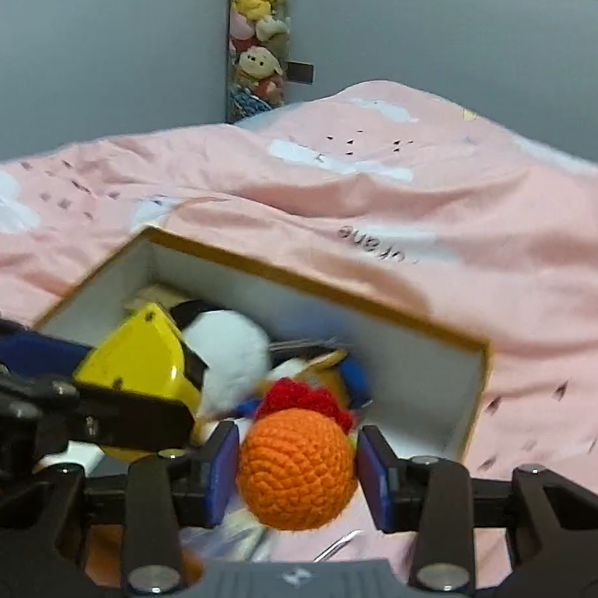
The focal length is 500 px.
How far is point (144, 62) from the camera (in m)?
1.574
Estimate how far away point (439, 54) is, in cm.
166.2
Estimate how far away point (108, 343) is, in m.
0.180
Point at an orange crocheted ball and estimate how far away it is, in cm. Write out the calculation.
Position in the image: (295, 456)
Edge pixels: (288, 409), (304, 530)
Size in pixels = sqrt((304 - 288)^2 + (530 - 409)^2) = 122 px
Real size: about 3.3 cm
Distance from the camera = focal length * real size / size in pixels = 500 * 3.3 / 122 = 13.5 cm
